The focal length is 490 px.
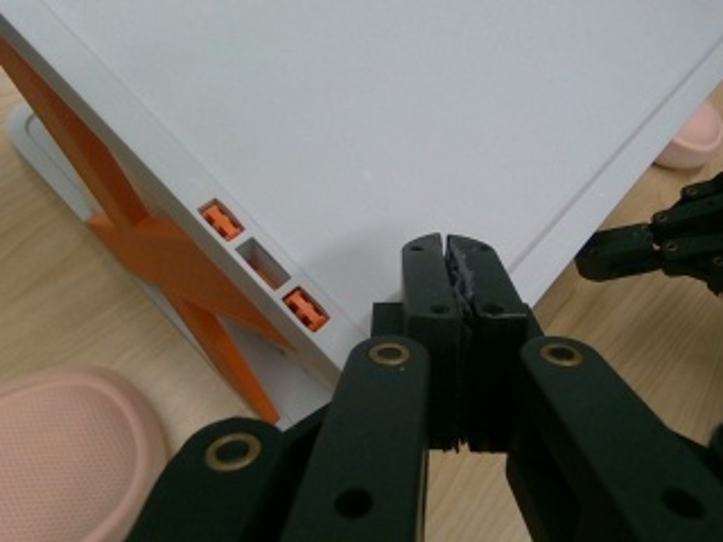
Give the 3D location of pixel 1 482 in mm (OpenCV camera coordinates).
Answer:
(-143, 84, 205)

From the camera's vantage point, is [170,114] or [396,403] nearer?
[396,403]

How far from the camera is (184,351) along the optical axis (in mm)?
263

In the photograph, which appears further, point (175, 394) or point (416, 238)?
point (175, 394)

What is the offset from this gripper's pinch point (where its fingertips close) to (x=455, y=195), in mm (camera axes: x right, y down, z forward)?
(7, -27, 13)

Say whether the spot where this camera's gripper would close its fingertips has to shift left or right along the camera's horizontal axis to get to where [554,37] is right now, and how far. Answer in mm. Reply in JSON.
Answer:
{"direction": "right", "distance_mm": 46}

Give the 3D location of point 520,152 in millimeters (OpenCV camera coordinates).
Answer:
(45, -34, 136)

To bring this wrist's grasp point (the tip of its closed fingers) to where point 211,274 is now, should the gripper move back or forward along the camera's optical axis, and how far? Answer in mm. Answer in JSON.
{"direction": "forward", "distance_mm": 25}

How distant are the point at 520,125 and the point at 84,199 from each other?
0.237 meters

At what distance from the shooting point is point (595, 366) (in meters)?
0.068

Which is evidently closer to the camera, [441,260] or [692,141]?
[441,260]

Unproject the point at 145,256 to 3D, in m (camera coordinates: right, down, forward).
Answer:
(-0.079, -0.005, 0.186)

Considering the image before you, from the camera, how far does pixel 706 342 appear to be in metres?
0.331

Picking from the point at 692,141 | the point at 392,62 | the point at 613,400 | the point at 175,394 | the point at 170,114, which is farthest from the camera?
the point at 692,141

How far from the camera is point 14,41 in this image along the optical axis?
0.120m

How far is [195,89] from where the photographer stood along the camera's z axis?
0.120m

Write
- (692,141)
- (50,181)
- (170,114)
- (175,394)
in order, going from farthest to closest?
(692,141) > (50,181) > (175,394) > (170,114)

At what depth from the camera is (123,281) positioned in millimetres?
271

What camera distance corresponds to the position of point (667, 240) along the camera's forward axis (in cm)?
24.2

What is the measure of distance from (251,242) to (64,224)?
220mm

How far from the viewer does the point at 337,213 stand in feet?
0.381

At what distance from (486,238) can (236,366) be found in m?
0.136

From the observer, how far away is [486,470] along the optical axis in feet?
0.874

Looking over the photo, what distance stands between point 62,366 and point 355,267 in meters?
0.206

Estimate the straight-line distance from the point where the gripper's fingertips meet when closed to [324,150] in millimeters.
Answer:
47

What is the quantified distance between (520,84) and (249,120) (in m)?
0.082

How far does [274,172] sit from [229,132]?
0.048 feet
